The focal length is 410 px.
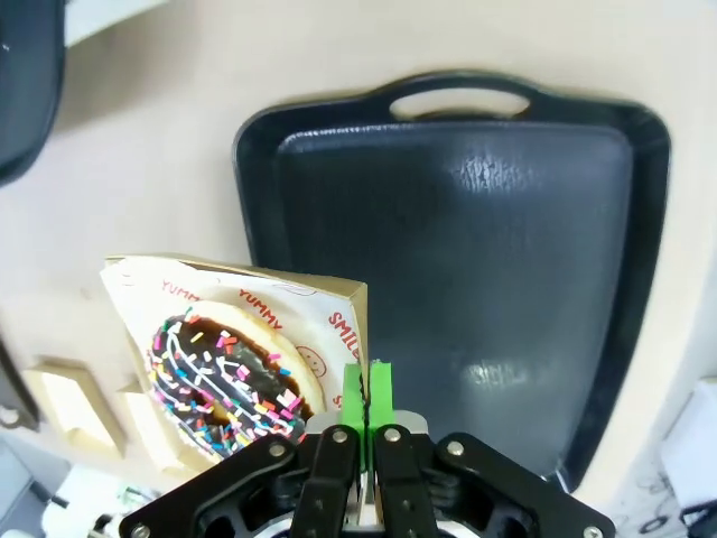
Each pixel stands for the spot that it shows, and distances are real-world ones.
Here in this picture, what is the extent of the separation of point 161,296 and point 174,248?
176 millimetres

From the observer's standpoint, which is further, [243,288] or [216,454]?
[216,454]

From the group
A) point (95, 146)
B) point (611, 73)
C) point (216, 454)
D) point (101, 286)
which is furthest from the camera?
point (101, 286)

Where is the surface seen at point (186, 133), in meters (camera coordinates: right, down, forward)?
(-0.127, -0.103, 0.259)

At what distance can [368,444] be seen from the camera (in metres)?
0.109

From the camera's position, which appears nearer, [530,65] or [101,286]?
[530,65]

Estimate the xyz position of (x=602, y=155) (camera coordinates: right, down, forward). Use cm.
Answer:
(16.0, -8.3, 23.2)

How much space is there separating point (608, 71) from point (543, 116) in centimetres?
6.0

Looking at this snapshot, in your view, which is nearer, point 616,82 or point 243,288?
point 243,288

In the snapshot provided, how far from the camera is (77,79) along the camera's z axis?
9.69 inches

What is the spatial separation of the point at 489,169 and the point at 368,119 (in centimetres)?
8.4

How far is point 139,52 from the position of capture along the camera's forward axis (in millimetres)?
234

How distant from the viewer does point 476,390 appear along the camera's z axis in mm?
329

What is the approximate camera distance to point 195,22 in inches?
8.72

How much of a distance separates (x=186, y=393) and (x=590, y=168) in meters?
0.271

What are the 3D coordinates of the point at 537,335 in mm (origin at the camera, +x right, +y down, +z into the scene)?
(136, 45, 298)

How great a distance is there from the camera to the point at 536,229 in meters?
0.261

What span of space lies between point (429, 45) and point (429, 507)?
0.774 feet

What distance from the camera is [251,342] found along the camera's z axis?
0.461ft

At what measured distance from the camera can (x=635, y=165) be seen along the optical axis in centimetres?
22.9

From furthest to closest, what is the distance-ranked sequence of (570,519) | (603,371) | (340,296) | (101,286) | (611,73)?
(101,286) → (603,371) → (611,73) → (340,296) → (570,519)

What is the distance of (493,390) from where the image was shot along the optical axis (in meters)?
0.326

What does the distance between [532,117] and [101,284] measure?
0.389 meters
